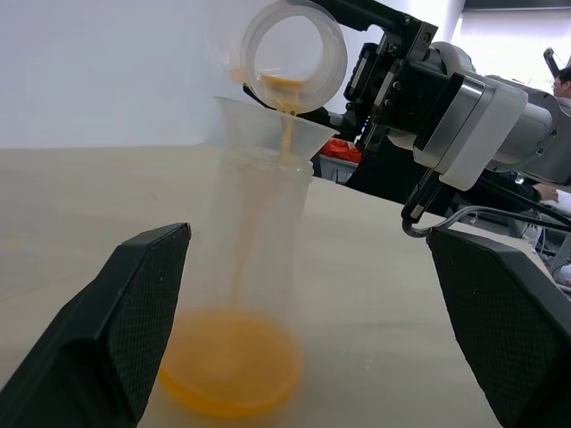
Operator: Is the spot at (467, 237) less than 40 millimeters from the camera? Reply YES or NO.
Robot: NO.
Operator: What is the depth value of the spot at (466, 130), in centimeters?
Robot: About 15.6 centimeters.
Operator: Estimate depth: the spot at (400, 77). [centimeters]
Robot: The spot at (400, 77) sits about 16.2 centimeters away.
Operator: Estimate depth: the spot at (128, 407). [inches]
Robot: The camera is 2.5 inches from the spot at (128, 407).
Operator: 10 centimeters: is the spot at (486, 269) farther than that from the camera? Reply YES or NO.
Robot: NO.
